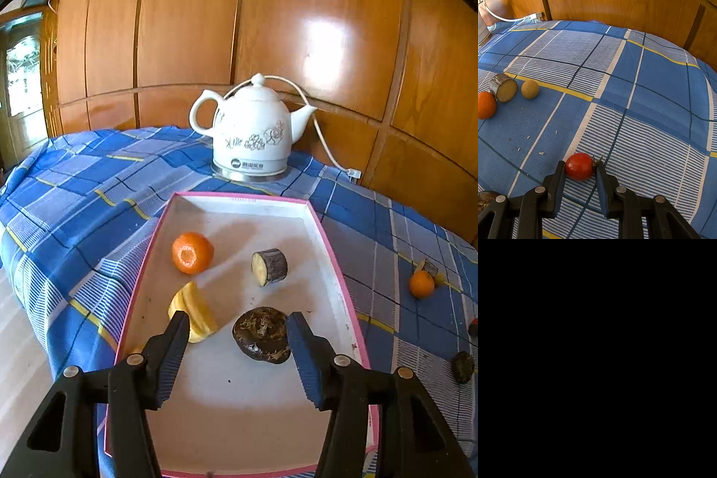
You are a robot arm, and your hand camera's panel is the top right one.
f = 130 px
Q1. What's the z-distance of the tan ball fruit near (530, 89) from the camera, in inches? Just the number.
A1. 5.7

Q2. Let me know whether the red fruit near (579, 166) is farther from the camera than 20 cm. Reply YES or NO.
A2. NO.

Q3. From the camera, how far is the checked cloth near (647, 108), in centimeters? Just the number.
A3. 15.3

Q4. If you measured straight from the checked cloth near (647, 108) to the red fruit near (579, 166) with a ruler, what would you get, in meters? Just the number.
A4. 0.105

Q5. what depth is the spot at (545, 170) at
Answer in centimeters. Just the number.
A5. 11.6

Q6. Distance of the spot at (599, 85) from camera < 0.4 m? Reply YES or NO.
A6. YES.

